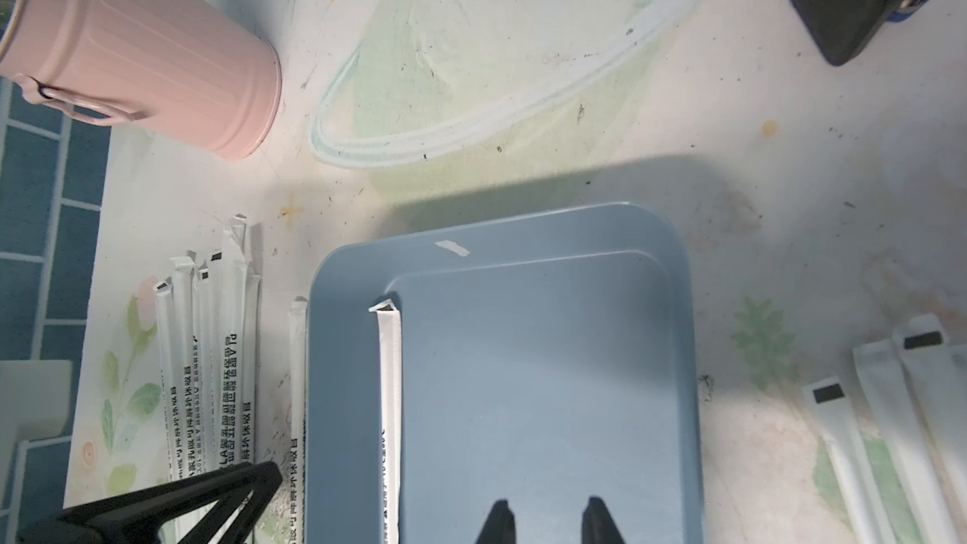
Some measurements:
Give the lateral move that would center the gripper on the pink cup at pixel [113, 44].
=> 23.4 centimeters to the left
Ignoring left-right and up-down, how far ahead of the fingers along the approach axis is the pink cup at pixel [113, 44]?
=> about 17.8 centimeters
